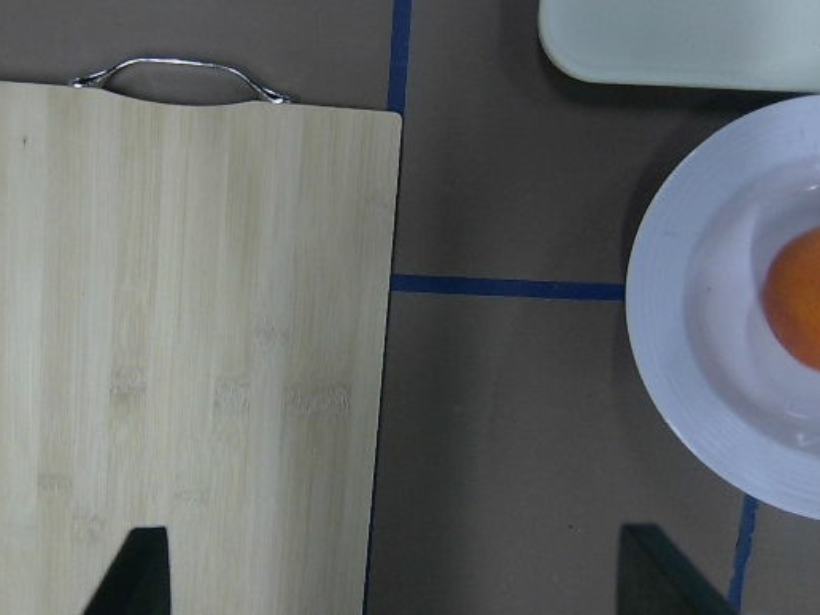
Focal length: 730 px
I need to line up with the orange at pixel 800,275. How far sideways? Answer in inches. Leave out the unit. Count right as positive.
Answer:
+9.7
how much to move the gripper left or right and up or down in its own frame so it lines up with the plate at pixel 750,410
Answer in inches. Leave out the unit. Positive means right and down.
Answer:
[+9.3, +1.9]
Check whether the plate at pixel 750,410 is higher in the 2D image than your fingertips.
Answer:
yes
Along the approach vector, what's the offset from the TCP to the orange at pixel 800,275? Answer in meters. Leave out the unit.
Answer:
0.246
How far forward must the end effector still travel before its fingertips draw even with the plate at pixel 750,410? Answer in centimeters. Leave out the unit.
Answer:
27.0
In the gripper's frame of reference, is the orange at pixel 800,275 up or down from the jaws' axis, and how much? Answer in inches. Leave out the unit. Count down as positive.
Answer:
-1.4
